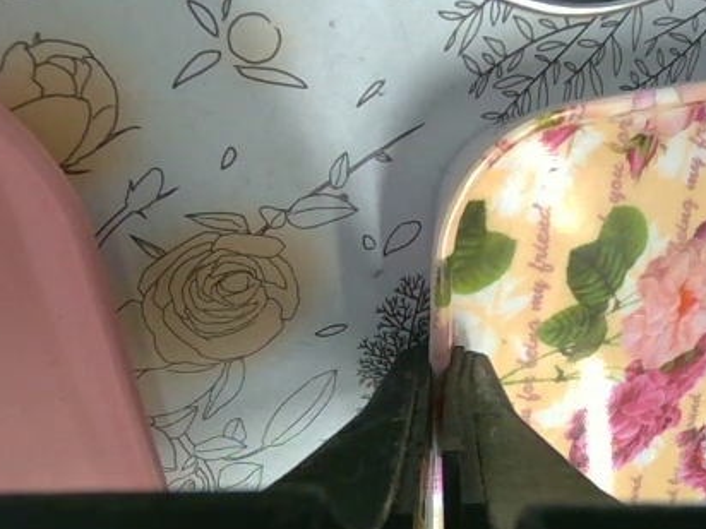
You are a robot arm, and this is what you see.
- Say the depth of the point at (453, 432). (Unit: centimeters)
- 9.5 cm.
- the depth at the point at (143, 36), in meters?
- 0.107 m.
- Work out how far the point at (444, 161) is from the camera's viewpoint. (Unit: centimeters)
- 13.2 cm.
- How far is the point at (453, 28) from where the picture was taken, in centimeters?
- 12.0 cm.
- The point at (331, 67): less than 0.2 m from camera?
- Yes.
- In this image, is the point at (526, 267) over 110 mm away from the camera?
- Yes.
